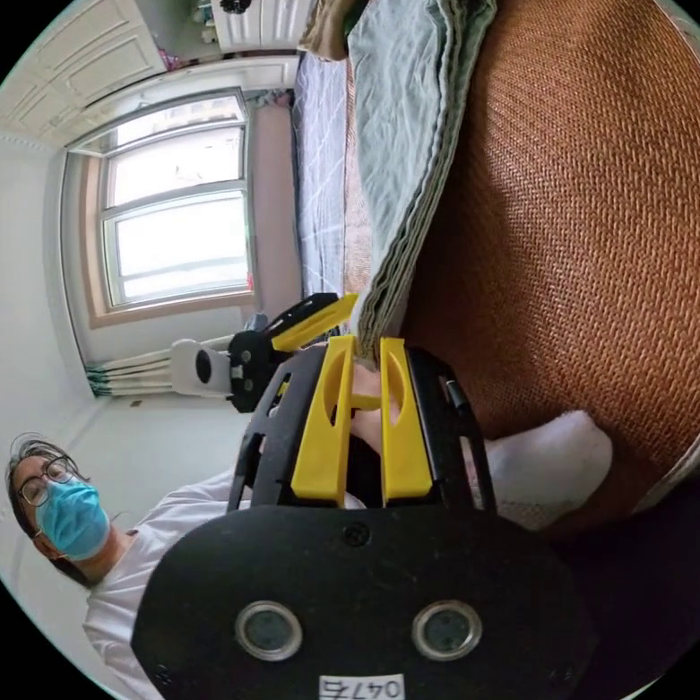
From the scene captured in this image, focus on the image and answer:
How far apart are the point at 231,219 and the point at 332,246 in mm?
1674

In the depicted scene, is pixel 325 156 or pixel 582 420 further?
pixel 325 156

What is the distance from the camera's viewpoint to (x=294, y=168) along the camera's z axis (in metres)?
1.479

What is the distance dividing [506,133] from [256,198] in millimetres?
1864

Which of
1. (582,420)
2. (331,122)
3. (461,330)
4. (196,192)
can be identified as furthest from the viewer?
(196,192)

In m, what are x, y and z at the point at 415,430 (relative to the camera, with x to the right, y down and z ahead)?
(0.020, 0.025, 0.074)

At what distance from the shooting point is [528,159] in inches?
3.47

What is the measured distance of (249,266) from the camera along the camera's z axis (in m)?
1.702

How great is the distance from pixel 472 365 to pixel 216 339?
6.270ft

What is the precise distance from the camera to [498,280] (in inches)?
5.21

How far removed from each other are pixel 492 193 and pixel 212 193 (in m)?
2.188

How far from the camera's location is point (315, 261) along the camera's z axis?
1.045 meters

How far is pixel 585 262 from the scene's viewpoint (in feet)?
0.249

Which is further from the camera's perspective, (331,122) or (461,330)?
(331,122)

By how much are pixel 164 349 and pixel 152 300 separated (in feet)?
1.396

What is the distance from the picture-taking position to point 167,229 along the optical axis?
170.8cm

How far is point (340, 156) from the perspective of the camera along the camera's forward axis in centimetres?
50.4

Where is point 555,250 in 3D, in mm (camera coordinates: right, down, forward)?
(100, -49, 91)

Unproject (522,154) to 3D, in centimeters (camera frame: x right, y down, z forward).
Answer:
(9.2, -10.8, 9.1)

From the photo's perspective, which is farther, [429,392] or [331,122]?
[331,122]

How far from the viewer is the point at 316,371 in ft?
0.316

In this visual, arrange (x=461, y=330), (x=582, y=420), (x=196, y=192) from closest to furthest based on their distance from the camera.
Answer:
1. (x=582, y=420)
2. (x=461, y=330)
3. (x=196, y=192)

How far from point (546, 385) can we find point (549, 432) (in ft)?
0.086
